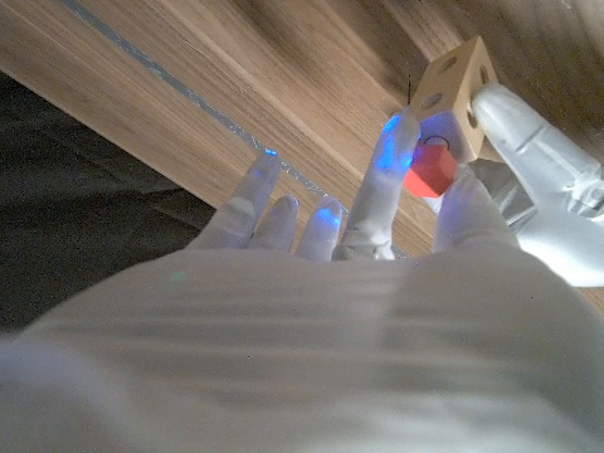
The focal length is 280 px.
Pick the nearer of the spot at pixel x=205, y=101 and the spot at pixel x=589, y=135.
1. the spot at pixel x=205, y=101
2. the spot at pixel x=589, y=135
2
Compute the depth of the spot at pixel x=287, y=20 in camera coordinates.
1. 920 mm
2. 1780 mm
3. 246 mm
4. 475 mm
3
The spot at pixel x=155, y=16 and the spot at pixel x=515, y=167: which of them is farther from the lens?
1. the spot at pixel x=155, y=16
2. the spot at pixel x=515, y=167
1
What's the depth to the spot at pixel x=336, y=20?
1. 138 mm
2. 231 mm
2
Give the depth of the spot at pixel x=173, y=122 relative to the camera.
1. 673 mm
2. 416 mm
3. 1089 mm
2
